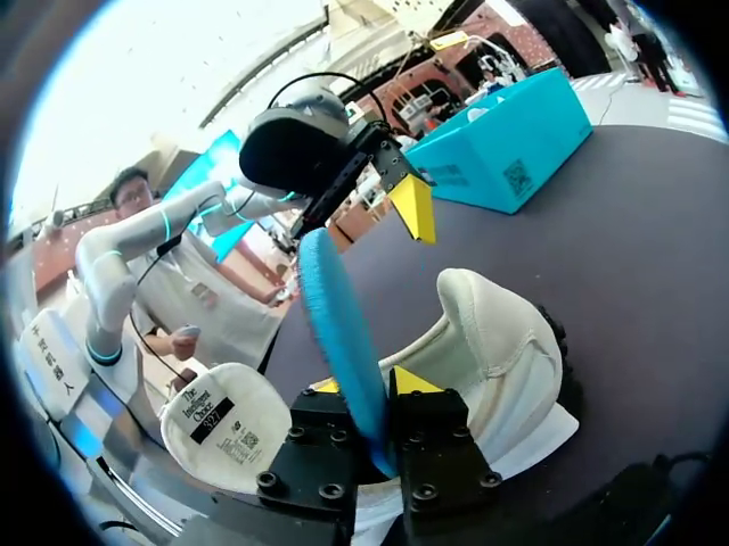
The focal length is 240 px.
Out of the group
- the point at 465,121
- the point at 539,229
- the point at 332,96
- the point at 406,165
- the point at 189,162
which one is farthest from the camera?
the point at 189,162

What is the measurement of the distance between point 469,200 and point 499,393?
1.286 feet

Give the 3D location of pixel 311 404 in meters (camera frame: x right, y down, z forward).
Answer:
(-0.024, 0.043, 0.073)

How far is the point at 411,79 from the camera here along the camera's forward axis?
4.501m

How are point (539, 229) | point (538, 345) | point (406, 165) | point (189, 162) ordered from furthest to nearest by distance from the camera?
point (189, 162) > point (539, 229) > point (406, 165) > point (538, 345)

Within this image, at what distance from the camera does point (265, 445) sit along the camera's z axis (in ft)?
0.318

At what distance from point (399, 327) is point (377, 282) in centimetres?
16.8

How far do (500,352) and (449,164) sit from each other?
358 millimetres

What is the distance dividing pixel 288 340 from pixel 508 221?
59.1 centimetres

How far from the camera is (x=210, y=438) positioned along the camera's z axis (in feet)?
0.270

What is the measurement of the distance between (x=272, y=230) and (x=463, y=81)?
5919mm

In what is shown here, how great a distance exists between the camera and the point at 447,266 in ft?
1.086

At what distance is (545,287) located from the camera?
185 mm

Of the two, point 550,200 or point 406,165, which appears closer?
point 406,165

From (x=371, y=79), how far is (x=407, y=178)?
7184mm

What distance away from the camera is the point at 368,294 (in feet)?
1.515

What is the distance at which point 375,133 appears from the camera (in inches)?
5.80

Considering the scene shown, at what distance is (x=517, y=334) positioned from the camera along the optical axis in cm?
7.4

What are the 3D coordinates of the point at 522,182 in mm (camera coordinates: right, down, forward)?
(199, -137, 274)

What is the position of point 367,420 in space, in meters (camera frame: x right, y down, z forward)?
(-0.004, 0.043, 0.065)

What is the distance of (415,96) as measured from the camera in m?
4.739

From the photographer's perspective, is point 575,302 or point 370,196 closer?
point 575,302

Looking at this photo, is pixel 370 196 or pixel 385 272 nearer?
pixel 385 272
